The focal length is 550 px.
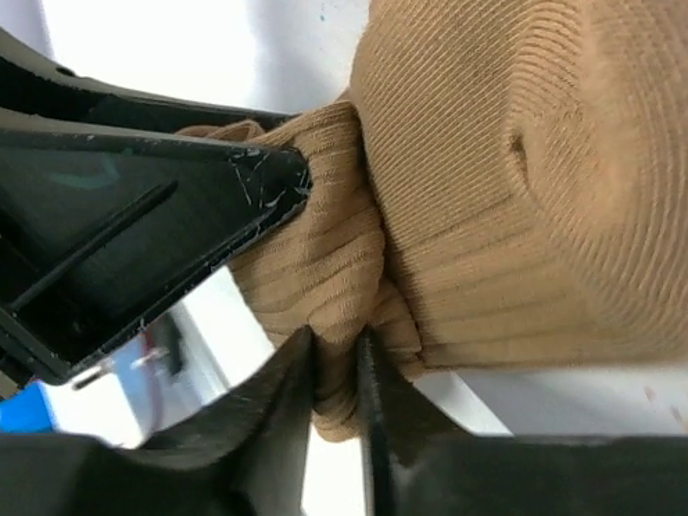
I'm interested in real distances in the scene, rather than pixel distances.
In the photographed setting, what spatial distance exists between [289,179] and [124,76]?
264mm

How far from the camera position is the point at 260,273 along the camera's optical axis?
15.2 centimetres

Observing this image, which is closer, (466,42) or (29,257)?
(466,42)

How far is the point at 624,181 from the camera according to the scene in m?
0.076

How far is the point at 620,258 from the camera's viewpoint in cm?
8.2

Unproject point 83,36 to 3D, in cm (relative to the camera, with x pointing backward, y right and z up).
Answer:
(-41.3, -19.4, 16.5)

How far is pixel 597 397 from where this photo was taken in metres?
0.109

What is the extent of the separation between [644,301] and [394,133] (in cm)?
6.4

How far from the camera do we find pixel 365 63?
123 millimetres

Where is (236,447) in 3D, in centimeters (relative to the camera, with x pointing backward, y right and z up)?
(-7.0, -1.4, -2.5)

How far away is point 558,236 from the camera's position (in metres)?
0.093

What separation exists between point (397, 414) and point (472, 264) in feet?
0.139

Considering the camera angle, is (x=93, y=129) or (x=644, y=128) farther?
(x=93, y=129)

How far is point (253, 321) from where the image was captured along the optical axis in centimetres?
27.4

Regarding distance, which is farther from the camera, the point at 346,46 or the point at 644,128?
the point at 346,46

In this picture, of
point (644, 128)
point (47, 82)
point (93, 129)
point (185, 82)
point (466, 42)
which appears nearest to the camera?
point (644, 128)

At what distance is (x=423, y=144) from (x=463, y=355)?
0.052m

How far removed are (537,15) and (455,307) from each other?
6.4 centimetres

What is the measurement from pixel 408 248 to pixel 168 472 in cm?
9.7

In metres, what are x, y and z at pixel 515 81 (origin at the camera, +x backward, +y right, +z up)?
(-0.094, 0.030, 0.031)

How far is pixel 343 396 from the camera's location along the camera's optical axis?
14.5 centimetres

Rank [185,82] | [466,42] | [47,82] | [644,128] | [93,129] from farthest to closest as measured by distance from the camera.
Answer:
[185,82] > [47,82] > [93,129] > [466,42] > [644,128]

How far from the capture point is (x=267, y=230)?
140 mm
